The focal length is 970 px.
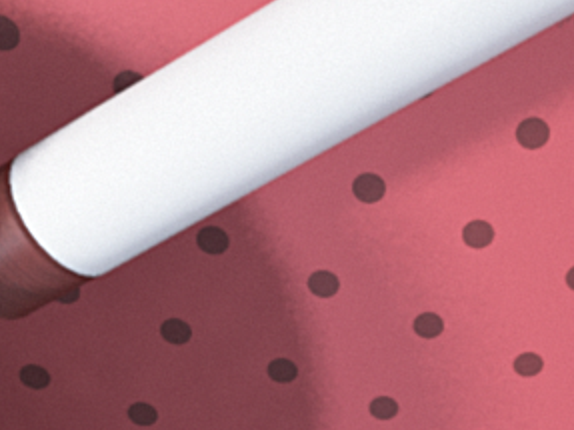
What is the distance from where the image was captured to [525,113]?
0.393ft

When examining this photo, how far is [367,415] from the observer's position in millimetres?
143

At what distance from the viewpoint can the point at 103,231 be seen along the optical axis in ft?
0.381

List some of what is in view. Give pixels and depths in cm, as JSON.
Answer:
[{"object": "marker", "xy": [385, 29], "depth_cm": 10.1}]

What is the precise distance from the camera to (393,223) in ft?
0.423

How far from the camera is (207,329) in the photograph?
0.140m
